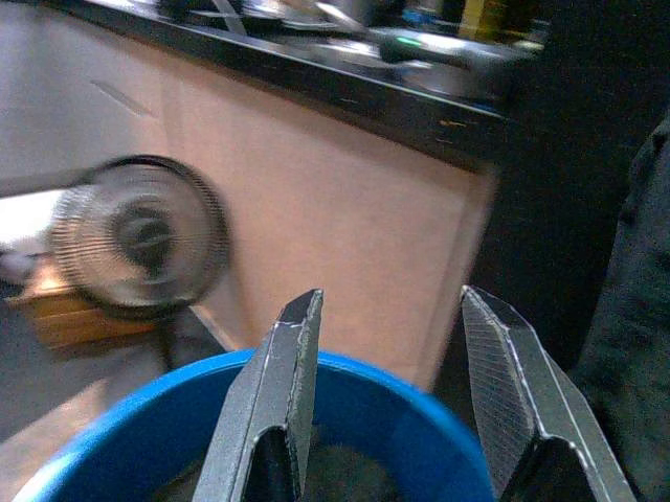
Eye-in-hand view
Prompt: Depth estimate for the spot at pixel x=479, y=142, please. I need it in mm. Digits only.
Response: 400

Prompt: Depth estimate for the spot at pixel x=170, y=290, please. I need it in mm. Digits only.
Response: 865

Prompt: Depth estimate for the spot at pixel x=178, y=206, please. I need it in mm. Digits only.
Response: 865

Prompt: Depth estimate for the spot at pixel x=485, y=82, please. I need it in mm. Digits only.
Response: 391

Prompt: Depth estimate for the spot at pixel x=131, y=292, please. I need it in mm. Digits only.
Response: 820

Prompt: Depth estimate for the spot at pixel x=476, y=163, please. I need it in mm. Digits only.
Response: 414

